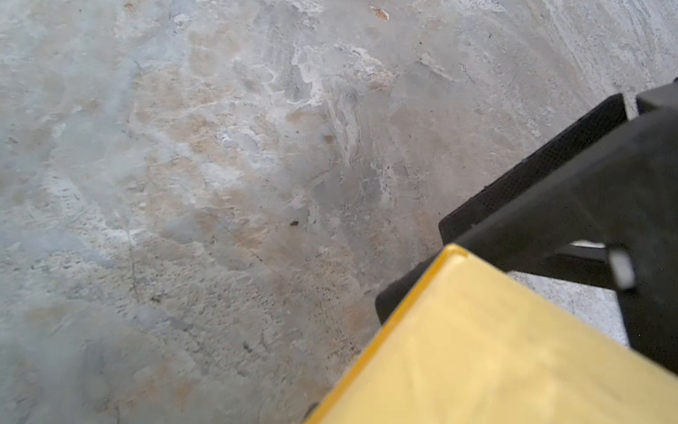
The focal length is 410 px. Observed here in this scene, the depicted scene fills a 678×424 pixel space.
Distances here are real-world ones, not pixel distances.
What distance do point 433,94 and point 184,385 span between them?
6.44 inches

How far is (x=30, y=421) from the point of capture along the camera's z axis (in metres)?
0.125

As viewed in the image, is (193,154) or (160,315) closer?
(160,315)

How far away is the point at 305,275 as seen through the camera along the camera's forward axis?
158mm

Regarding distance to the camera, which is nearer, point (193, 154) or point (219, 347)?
point (219, 347)

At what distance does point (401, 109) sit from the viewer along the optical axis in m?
0.200

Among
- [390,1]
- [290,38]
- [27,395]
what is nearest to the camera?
[27,395]

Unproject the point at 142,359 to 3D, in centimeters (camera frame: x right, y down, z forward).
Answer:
(-6.1, 4.2, 13.6)

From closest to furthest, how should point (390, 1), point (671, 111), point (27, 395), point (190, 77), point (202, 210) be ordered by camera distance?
point (671, 111) → point (27, 395) → point (202, 210) → point (190, 77) → point (390, 1)

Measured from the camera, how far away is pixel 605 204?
2.63 inches

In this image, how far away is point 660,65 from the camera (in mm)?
278

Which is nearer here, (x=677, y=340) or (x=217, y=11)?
(x=677, y=340)

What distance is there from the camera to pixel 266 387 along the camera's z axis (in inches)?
5.55

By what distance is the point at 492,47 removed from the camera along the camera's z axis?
237 mm

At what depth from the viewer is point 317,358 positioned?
0.148 metres

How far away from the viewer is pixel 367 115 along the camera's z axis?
19.4cm

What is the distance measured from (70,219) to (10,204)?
0.060 ft

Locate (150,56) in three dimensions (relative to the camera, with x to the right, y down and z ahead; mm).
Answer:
(-79, -62, 178)

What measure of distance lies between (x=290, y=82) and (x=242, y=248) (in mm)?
78

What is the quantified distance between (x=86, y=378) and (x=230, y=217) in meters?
0.062

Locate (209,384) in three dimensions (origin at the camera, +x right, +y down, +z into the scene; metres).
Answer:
(-0.041, 0.051, 0.138)

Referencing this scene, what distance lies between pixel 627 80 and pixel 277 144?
247mm
